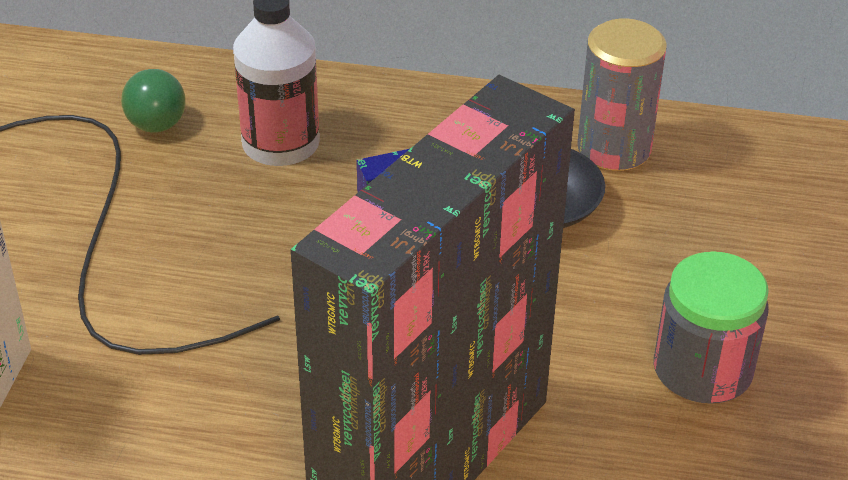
the can breadth: 0.06 m
the can max extent: 0.13 m
depth of the bottle: 1.31 m
the bottle at pixel (x=276, y=86) to the can at pixel (x=621, y=93) dist: 0.29 m
